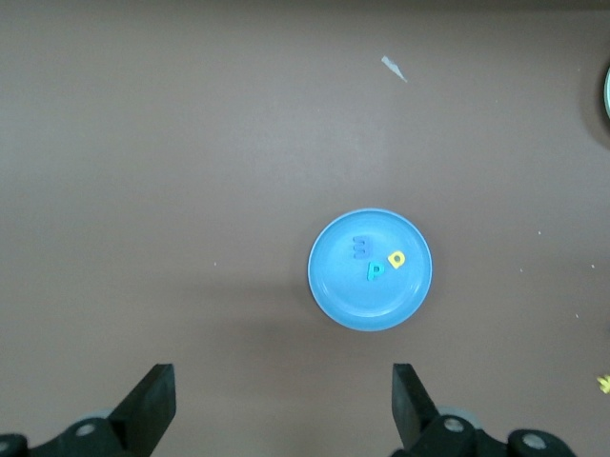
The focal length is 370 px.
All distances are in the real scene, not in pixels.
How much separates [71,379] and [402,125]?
2.308 ft

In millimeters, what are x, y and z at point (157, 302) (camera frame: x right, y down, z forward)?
(-252, 117, 617)

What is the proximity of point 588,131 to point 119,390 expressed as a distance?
0.89m

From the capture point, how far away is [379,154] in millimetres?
596

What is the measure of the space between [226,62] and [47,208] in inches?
15.03

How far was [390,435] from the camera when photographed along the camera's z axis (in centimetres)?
63.3

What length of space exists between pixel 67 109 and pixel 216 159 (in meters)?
0.26

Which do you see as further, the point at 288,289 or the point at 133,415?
the point at 288,289

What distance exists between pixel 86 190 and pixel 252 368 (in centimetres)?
40.4

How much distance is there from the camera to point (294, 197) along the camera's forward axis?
1.977 ft

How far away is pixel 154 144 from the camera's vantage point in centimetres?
59.7

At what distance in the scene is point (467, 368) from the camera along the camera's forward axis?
0.62 meters

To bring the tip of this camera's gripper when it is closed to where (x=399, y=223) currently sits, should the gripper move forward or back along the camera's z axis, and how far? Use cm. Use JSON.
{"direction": "forward", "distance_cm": 42.3}

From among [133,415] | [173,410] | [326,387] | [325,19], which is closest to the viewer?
[133,415]

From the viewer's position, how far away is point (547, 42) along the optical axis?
0.58 meters

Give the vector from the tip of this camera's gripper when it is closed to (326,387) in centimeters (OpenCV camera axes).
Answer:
(4.2, 20.1, 46.2)

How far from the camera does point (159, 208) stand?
605mm

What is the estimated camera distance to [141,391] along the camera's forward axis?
0.411 feet

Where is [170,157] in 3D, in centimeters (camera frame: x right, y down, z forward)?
(-22.4, -12.2, 59.8)

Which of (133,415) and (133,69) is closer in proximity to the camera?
(133,415)

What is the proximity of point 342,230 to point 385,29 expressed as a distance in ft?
1.07

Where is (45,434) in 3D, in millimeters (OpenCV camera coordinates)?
(-455, 351, 636)

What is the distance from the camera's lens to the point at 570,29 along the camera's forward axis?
22.81 inches

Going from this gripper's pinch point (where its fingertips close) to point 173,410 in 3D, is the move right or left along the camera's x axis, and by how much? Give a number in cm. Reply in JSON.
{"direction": "left", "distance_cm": 4.6}

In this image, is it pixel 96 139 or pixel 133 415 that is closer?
pixel 133 415

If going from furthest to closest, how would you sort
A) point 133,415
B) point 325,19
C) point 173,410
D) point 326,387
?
point 326,387
point 325,19
point 173,410
point 133,415

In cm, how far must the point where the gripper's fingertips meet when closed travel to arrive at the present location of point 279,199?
45.5
